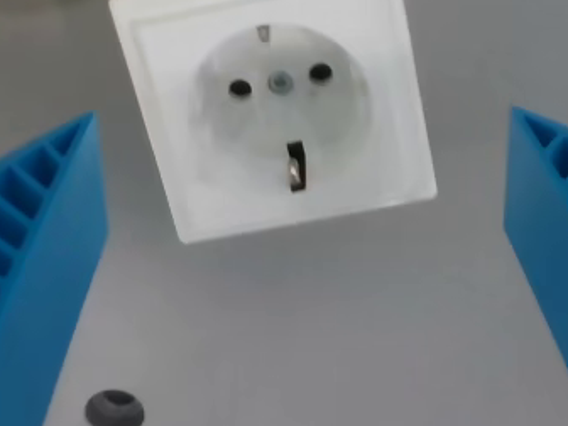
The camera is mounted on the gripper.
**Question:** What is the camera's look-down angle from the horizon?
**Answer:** 62°

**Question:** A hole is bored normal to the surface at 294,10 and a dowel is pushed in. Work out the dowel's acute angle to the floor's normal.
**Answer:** 6°

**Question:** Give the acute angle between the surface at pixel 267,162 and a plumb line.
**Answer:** 34°

